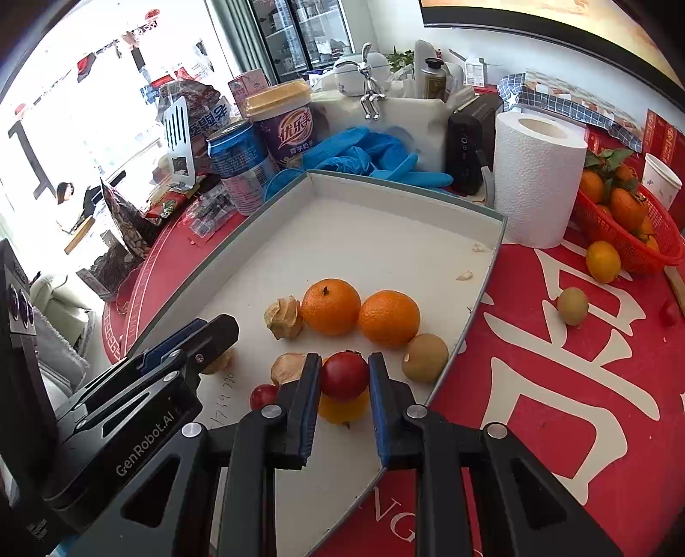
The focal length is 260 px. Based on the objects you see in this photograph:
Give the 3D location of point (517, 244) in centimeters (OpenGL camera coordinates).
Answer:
(15.0, 4.3, -19.2)

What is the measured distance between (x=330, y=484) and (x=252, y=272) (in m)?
0.19

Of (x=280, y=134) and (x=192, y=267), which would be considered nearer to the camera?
(x=280, y=134)

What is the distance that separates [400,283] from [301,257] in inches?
3.60

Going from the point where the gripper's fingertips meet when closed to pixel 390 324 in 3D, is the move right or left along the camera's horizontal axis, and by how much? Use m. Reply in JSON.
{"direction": "right", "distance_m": 0.023}

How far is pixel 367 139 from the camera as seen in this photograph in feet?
0.79

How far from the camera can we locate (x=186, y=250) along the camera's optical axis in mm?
303

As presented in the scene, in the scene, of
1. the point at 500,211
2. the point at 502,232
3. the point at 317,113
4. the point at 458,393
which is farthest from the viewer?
the point at 317,113

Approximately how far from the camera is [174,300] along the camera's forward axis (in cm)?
19.5

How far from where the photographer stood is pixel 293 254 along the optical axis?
0.24 m

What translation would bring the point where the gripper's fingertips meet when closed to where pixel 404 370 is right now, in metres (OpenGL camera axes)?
(0.032, -0.006, -0.010)

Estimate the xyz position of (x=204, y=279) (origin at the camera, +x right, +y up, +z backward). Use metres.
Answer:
(-0.126, 0.012, -0.214)

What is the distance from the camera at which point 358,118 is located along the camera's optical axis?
239 millimetres

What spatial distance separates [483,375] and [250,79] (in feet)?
1.27

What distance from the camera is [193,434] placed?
0.06 m

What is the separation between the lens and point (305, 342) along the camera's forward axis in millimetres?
178

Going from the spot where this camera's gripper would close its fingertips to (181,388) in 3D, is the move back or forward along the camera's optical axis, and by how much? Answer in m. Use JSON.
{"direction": "back", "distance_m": 0.051}

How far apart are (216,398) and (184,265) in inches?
7.58

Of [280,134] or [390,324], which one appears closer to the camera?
[390,324]

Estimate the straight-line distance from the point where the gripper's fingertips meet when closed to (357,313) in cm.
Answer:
4.1

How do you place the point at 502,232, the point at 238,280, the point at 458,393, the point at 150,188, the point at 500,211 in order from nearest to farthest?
the point at 458,393 → the point at 502,232 → the point at 500,211 → the point at 238,280 → the point at 150,188

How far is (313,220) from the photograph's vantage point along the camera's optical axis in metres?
0.26

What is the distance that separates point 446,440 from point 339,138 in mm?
282

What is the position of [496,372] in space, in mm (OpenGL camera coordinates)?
(93, -48, -138)

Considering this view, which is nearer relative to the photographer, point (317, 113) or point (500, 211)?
point (500, 211)

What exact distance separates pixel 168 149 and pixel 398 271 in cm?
42.1

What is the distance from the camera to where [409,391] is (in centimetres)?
9.0
